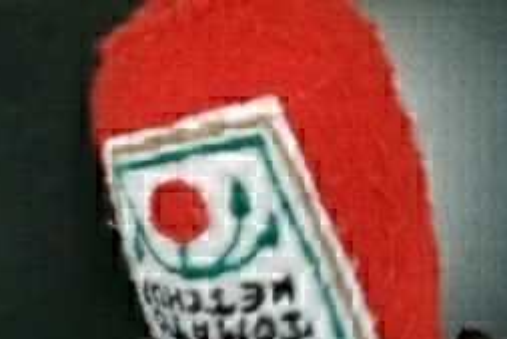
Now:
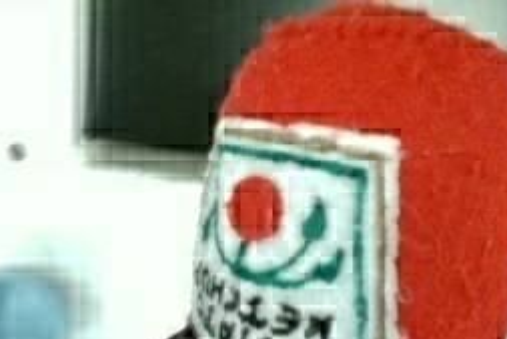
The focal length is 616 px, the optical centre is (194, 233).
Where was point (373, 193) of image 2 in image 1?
moved
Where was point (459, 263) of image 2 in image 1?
moved
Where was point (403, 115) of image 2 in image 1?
moved
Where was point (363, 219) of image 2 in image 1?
moved
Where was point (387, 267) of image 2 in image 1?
moved
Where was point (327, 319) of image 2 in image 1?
moved
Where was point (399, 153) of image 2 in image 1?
moved
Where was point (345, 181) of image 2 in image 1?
moved
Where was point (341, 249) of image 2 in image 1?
moved
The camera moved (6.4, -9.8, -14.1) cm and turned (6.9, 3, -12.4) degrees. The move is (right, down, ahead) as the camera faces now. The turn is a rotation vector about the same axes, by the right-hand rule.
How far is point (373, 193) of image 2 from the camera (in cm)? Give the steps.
Same point in image 1: it moved, so can't triangulate
Estimated depth ≈ 11.1 cm
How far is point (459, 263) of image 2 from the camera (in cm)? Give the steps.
Same point in image 1: it moved, so can't triangulate
Estimated depth ≈ 11.4 cm
